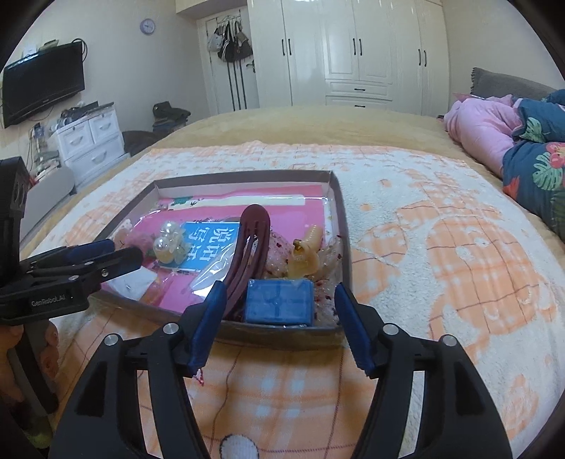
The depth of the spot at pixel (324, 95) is 2094 millimeters.
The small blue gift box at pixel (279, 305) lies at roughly 128 millimeters from the camera.
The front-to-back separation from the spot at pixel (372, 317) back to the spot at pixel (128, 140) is 1195 millimeters.
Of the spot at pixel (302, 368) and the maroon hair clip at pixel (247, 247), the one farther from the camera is the maroon hair clip at pixel (247, 247).
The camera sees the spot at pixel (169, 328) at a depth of 70 millimeters.
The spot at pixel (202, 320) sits 79 millimeters from the camera.
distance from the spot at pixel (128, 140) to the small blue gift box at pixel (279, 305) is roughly 1818 millimeters
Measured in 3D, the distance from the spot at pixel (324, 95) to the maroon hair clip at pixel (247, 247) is 2534 millimeters.
